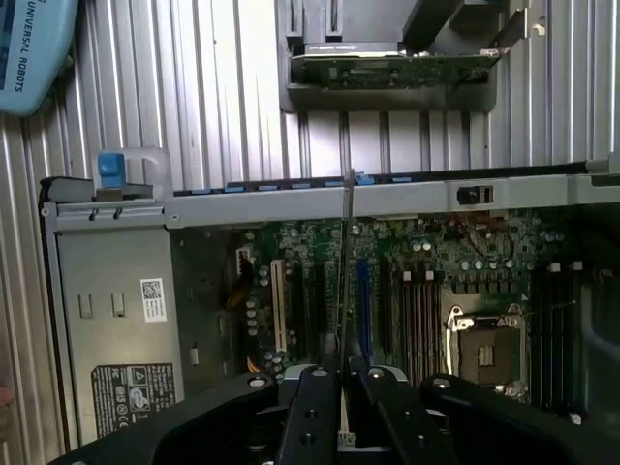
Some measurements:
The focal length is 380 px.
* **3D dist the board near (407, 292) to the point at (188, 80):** 0.297 metres
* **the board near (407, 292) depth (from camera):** 0.364 metres
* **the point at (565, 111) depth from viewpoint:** 0.369 metres
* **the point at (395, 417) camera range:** 0.085 metres
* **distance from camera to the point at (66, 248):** 0.220 metres
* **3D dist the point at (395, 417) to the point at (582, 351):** 0.376 metres
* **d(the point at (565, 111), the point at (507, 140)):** 0.063 metres
